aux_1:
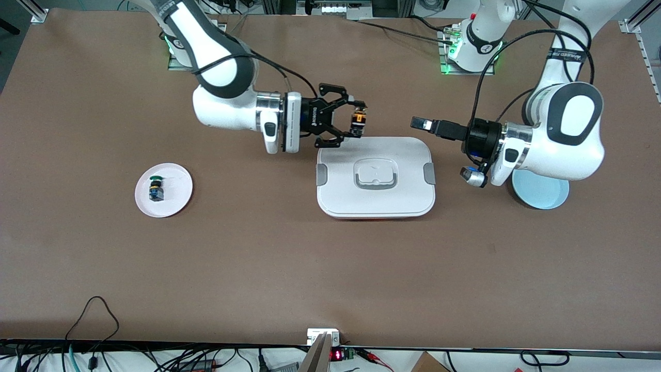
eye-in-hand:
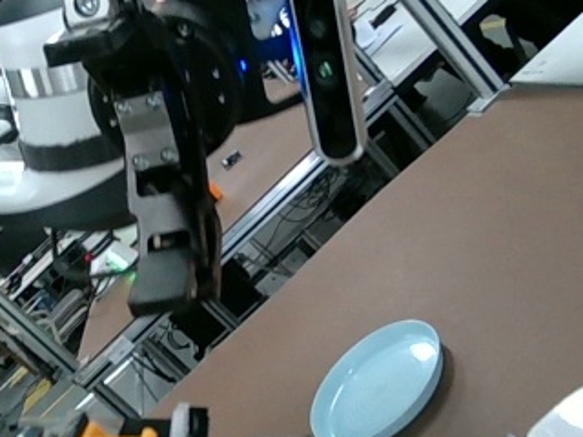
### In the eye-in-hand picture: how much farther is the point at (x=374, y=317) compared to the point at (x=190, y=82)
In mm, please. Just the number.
674

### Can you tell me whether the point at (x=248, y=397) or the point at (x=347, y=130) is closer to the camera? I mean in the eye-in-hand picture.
point at (x=347, y=130)

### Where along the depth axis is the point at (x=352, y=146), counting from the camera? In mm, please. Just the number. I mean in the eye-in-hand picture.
302

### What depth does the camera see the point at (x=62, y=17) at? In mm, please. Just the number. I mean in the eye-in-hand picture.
281

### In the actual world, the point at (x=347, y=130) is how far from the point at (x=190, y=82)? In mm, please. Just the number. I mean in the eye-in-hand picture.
74

